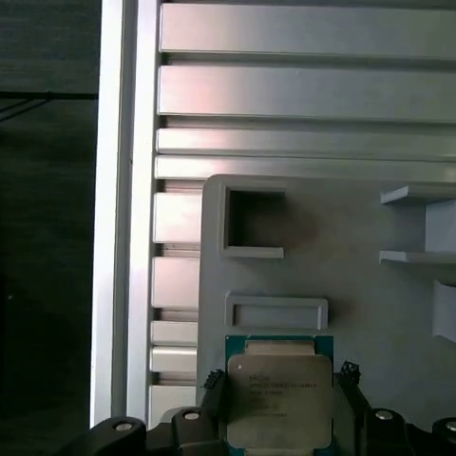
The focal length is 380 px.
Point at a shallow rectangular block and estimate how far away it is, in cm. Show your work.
Pixel: (277, 312)
Opposite edges: (225, 309), (327, 315)
Size in the image = √((327 - 225)² + (315 - 309)²) = 102 px
Physical size ≈ 5.7 cm
Distance from the camera = focal length × physical size / size in the image = 380 × 5.7 / 102 = 21.2 cm
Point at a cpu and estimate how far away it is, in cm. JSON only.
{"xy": [279, 400], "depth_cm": 15.2}
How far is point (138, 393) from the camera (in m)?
0.233
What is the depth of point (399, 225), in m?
0.226
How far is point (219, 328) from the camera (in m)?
0.226
